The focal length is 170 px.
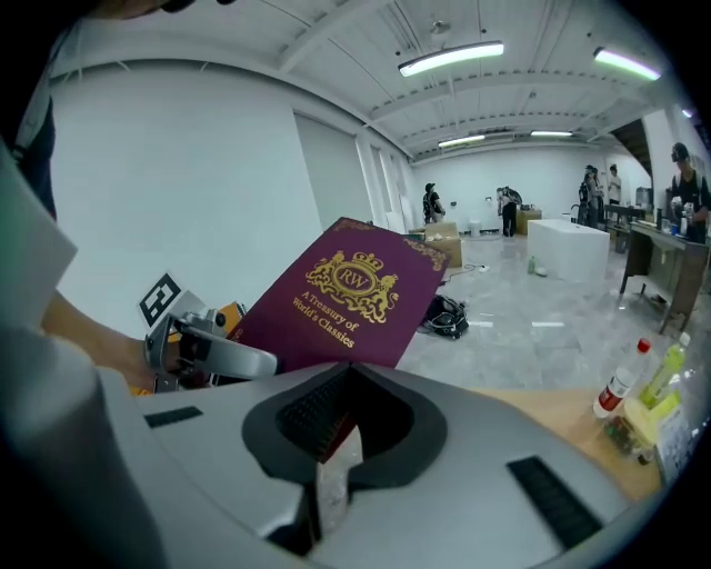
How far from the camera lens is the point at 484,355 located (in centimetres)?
81.8

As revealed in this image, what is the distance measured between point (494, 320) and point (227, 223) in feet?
6.961

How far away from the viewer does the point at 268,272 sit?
1.255 m

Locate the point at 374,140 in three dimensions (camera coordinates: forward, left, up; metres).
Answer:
(2.895, -0.444, 2.963)

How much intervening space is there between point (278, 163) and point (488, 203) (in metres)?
5.487

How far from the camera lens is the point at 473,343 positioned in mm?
927

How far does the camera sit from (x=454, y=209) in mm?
4501

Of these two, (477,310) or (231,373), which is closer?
(231,373)

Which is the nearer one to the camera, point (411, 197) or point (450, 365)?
point (450, 365)

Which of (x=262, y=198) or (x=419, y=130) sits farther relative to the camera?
(x=419, y=130)

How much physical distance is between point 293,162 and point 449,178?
4907 mm

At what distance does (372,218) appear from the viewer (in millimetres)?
2984

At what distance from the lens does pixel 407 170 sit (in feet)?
14.133

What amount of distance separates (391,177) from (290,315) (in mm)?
4247

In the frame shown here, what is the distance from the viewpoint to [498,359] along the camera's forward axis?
752mm

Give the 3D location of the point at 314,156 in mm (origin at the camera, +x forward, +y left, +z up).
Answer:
(1787, 493, 1572)

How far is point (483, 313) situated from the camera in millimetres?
1160
